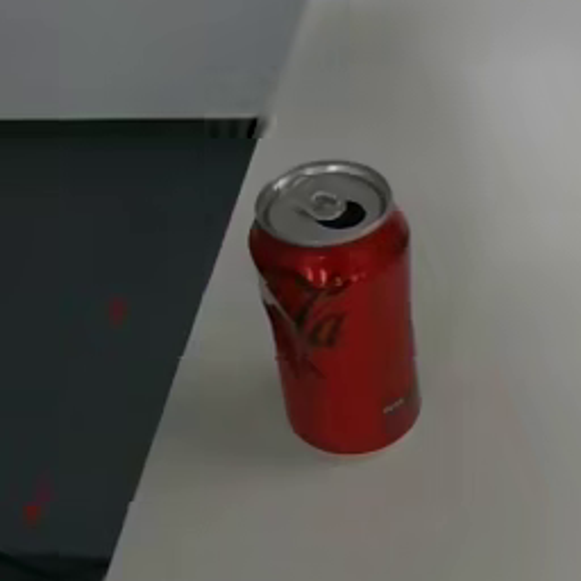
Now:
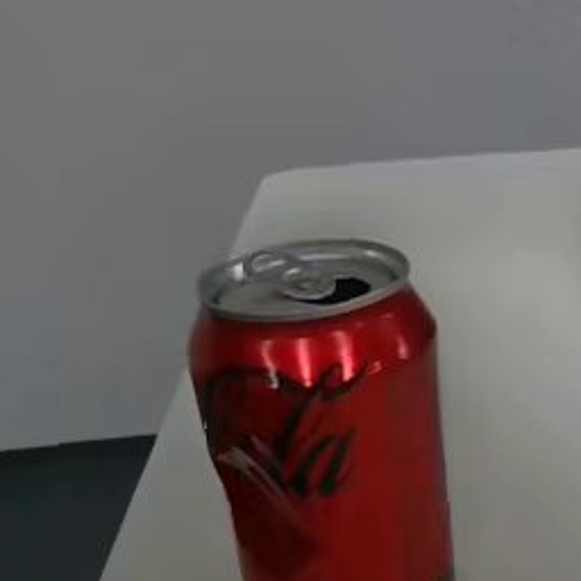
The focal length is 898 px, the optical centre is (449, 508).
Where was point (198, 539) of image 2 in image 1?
[251, 325]
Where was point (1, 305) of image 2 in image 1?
out of view
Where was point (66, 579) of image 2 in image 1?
[136, 258]
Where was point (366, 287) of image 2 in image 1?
[363, 213]
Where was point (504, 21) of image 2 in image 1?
out of view
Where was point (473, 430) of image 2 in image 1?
[467, 253]
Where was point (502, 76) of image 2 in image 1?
out of view
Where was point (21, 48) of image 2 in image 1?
out of view
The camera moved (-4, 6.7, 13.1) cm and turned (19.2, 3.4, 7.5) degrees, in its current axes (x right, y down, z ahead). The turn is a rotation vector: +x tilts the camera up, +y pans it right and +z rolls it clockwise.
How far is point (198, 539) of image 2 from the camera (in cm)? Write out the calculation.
In image 1: (251, 325)
Lens distortion: small
Corrected for the turn = (251, 325) rotated by (-19.2, -3.4, -7.5) degrees = (193, 659)
Disparity in y = 659 - 539 = 120 px
Pixels from centre = 659 - 508 = 151 px
Depth = (focal length * move down - pixels from centre * move ahead) / disparity = (898 * 6.7 - 151 * 13.1) / 120 = (6016.6 - 1978.1) / 120 = 4038.5 / 120 = 33.7 cm
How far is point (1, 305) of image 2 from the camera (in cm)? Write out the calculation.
In image 1: out of view, so can't triangulate
Depth by eye ~ 190.9 cm
